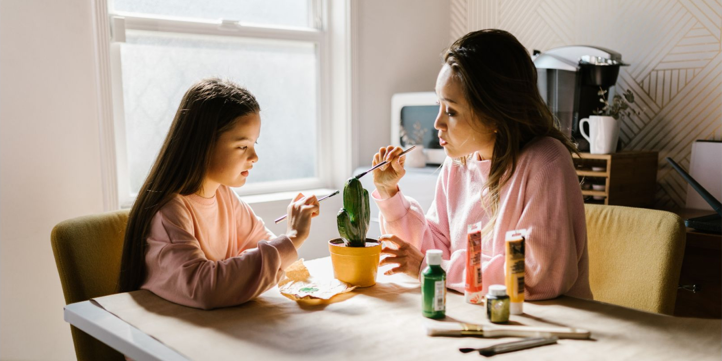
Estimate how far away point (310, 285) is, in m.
1.213
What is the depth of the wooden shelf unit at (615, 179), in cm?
210.0
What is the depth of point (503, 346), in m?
0.854
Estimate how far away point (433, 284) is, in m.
0.987
